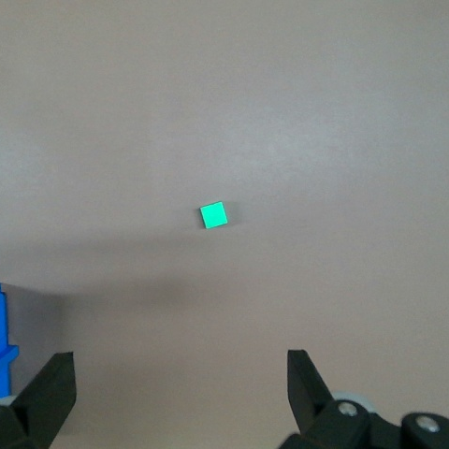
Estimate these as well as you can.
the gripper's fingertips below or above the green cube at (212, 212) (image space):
Below
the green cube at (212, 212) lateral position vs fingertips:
Right 0.026 m
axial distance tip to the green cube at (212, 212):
0.417 m
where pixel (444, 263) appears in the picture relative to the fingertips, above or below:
Above
